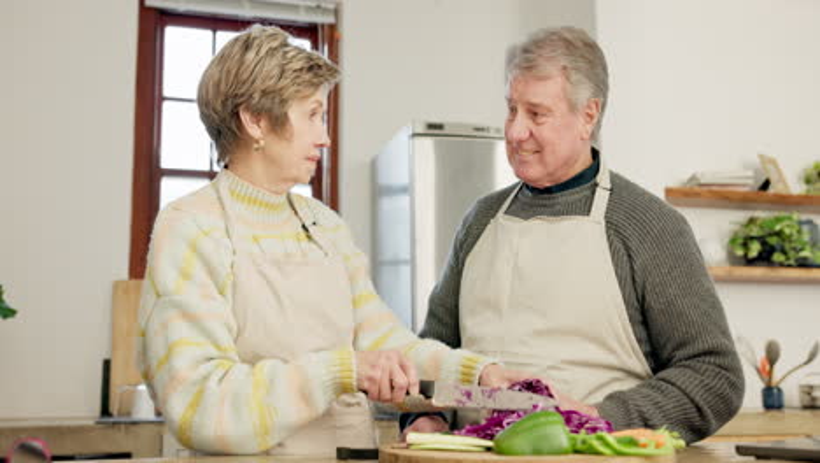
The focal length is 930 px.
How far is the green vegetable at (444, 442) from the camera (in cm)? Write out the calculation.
Edge pixels: (406, 440), (493, 444)
True span ≈ 9.5 cm
Span in pixels = √((493 − 406)² + (444 − 440)²) = 87 px
Distance = focal length × true span / span in pixels = 930 × 9.5 / 87 = 101.6 cm
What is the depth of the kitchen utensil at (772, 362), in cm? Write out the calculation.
Edge pixels: (773, 339), (773, 385)
True span ≈ 17.1 cm
Span in pixels = 385 − 339 = 46 px
Distance = focal length × true span / span in pixels = 930 × 17.1 / 46 = 345.7 cm
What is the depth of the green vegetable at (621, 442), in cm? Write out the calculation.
Edge pixels: (571, 442), (685, 442)
True span ≈ 11.8 cm
Span in pixels = 685 − 571 = 114 px
Distance = focal length × true span / span in pixels = 930 × 11.8 / 114 = 96.3 cm
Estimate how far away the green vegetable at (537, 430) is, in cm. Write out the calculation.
Edge pixels: (493, 442), (571, 440)
True span ≈ 8.1 cm
Span in pixels = √((571 − 493)² + (442 − 440)²) = 78 px
Distance = focal length × true span / span in pixels = 930 × 8.1 / 78 = 96.6 cm
